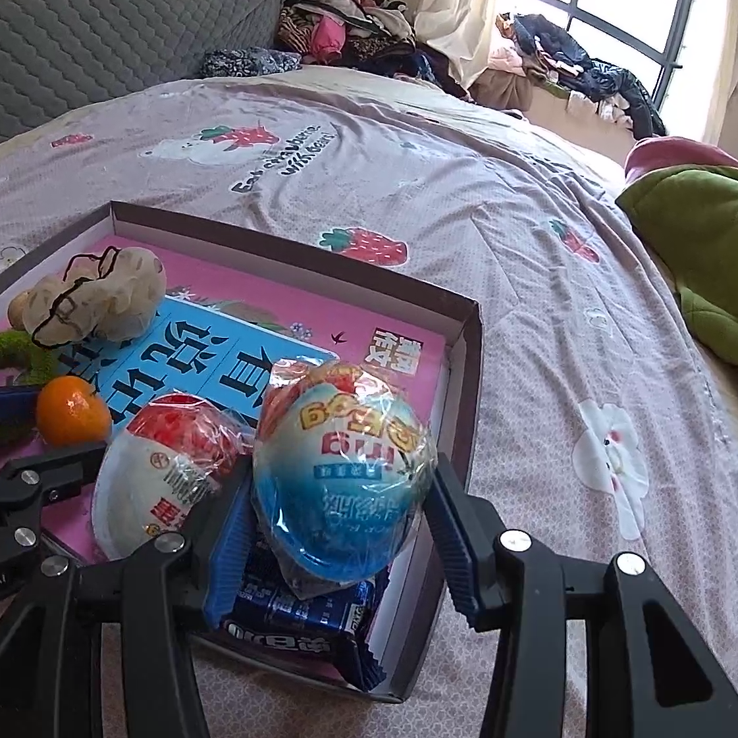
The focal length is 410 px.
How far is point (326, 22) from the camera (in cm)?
128.0
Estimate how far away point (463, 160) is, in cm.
52.4
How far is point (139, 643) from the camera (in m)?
0.05
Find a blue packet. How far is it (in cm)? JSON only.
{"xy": [327, 629], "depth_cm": 9.6}
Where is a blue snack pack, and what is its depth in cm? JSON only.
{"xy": [345, 456], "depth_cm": 9.6}
